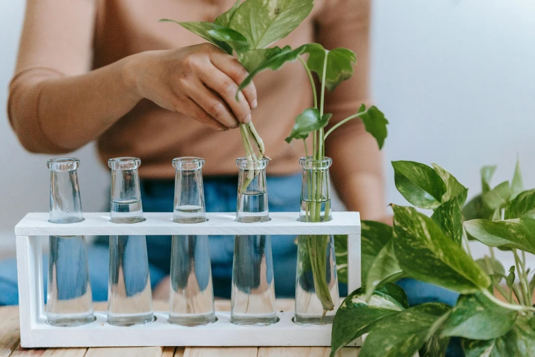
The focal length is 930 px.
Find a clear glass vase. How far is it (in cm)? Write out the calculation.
Position in the image: (190, 250)
Opposite edges: (188, 157), (192, 325)
Size in pixels = sqrt((192 - 188)**2 + (325 - 157)**2) = 168 px
Actual size ~ 18.2 cm
Distance from the camera = focal length * actual size / size in pixels = 930 * 18.2 / 168 = 100.8 cm
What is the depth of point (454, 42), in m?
1.140
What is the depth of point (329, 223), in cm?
98.7
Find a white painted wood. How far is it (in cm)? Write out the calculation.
Position in the image: (160, 327)
Opposite edges: (20, 291), (359, 275)
Size in pixels = sqrt((359 - 20)**2 + (291 - 275)**2) = 339 px
Actual size ~ 36.8 cm
Distance from the camera = focal length * actual size / size in pixels = 930 * 36.8 / 339 = 101.0 cm
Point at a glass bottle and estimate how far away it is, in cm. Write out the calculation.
Position in the image: (67, 251)
Opposite edges: (63, 158), (70, 326)
Size in pixels = sqrt((70 - 63)**2 + (326 - 158)**2) = 168 px
Actual size ~ 18.2 cm
Distance from the camera = focal length * actual size / size in pixels = 930 * 18.2 / 168 = 100.8 cm
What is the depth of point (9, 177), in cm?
116.5
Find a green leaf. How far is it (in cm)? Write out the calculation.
Position in the image: (434, 254)
Opposite edges: (393, 221), (479, 291)
Size in pixels = sqrt((479 - 393)**2 + (291 - 221)**2) = 111 px
Actual size ~ 10.3 cm
Distance from the camera = focal length * actual size / size in pixels = 930 * 10.3 / 111 = 86.3 cm
